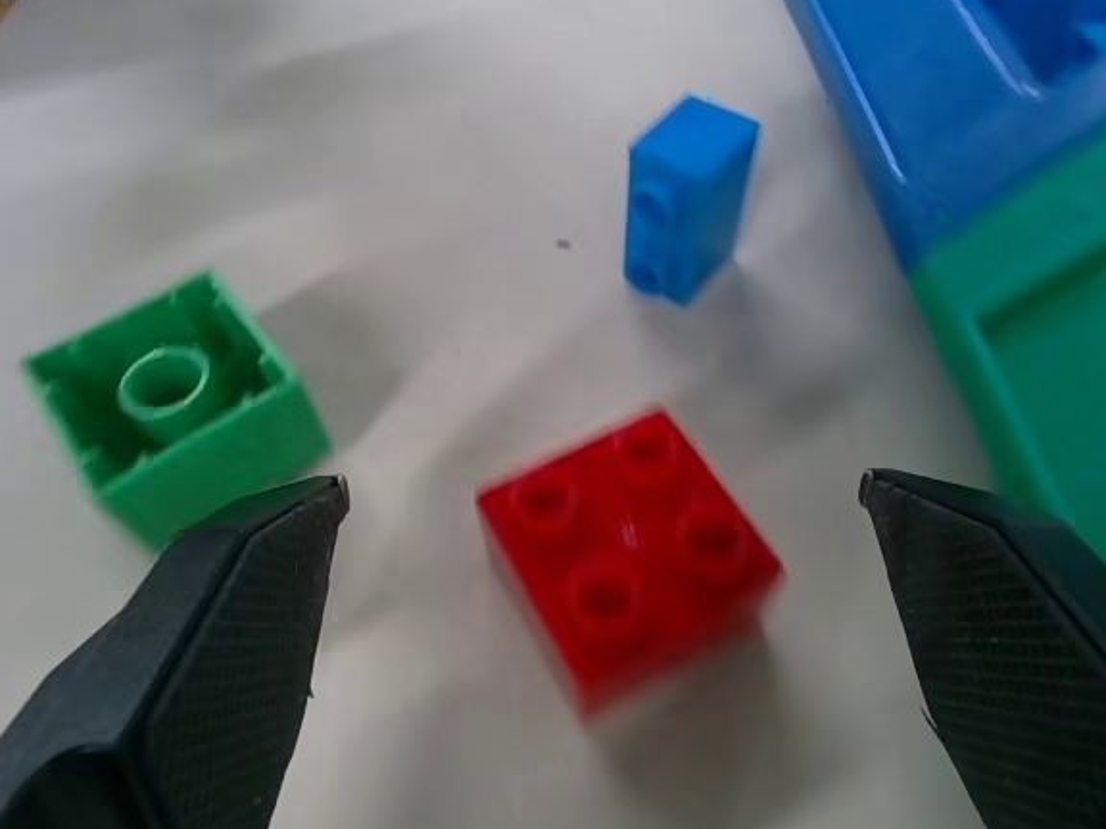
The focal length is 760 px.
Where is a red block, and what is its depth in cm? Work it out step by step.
Pixel: (636, 563)
Edges: (577, 449), (689, 655)
Size in the image = √((689 − 577)² + (655 − 449)²) = 234 px
Physical size ≈ 3.4 cm
Depth = focal length × physical size / size in the image = 760 × 3.4 / 234 = 11.0 cm
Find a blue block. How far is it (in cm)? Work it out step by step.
Pixel: (692, 160)
Edges: (662, 294), (702, 102)
Size in the image = √((702 − 662)² + (294 − 102)²) = 196 px
Physical size ≈ 3.8 cm
Depth = focal length × physical size / size in the image = 760 × 3.8 / 196 = 14.7 cm
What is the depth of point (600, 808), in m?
0.11
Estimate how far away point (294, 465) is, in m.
0.13
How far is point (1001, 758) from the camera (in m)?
0.07
